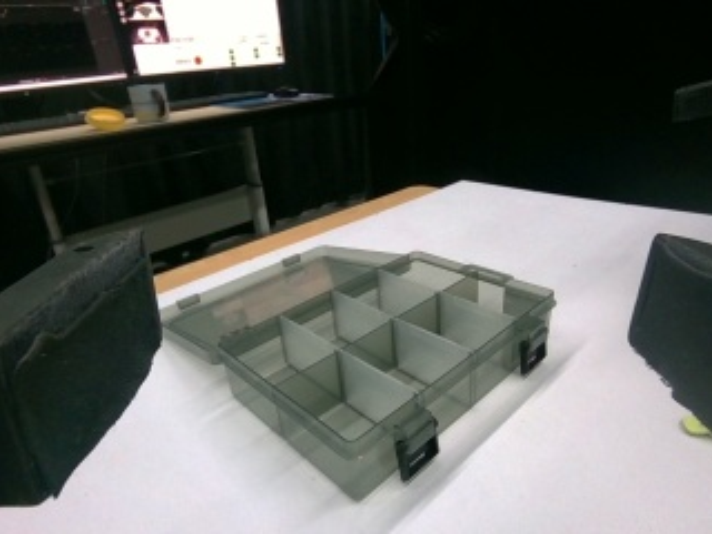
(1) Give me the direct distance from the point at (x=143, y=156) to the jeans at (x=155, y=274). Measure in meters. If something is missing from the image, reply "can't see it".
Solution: can't see it
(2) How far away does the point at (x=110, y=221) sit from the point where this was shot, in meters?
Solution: around 2.07 meters
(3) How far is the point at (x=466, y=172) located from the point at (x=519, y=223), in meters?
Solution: around 1.00 meters
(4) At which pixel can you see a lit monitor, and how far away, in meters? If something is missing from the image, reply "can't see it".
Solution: (x=199, y=34), 1.74 meters
